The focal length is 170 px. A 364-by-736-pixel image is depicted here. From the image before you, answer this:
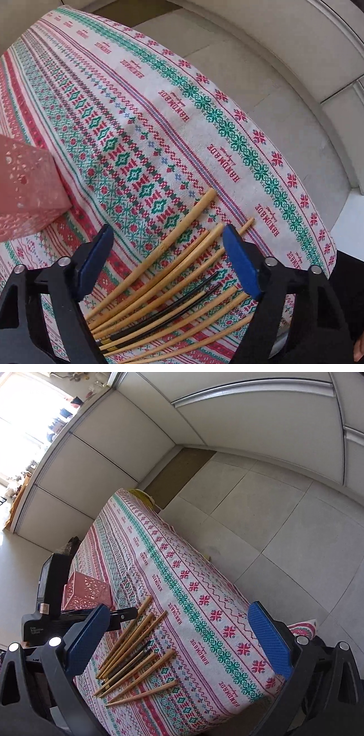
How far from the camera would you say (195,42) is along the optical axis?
49.7 centimetres

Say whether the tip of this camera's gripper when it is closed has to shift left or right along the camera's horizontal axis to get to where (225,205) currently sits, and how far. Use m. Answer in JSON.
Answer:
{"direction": "right", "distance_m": 0.048}

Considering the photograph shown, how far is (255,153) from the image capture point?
0.15 metres

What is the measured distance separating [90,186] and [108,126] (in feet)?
0.19

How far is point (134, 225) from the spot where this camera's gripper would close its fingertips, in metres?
0.04

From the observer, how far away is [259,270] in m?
0.07

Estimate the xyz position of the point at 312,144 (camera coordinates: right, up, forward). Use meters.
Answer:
(0.493, 0.140, 0.498)

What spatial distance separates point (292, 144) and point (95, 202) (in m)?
0.59

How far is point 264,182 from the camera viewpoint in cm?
15.0

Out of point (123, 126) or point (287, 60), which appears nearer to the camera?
point (123, 126)

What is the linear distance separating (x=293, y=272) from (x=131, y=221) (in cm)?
13.0

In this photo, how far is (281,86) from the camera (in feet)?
1.66

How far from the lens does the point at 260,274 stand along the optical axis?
6.6 cm

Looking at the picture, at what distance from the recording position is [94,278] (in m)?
0.07

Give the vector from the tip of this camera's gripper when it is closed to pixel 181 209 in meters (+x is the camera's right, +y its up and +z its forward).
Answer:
(0.009, 0.013, 0.016)

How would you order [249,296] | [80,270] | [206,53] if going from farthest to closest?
1. [206,53]
2. [249,296]
3. [80,270]

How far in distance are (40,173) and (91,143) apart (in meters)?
0.06

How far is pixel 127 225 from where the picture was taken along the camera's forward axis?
14.4 centimetres

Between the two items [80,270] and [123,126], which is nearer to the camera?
[80,270]

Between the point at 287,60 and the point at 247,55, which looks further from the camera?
the point at 247,55

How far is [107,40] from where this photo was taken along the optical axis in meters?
0.16

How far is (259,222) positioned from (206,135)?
0.309 feet

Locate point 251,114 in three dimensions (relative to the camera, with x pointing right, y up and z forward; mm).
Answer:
(224, 212, 487)

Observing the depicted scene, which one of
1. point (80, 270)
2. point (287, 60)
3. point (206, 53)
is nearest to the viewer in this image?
point (80, 270)

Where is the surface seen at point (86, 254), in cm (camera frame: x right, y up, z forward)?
(-4.8, -3.7, 7.3)

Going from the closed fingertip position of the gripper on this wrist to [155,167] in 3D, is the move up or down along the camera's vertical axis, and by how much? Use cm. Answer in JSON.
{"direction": "up", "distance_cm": 4.8}

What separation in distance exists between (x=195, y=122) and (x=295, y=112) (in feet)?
1.90
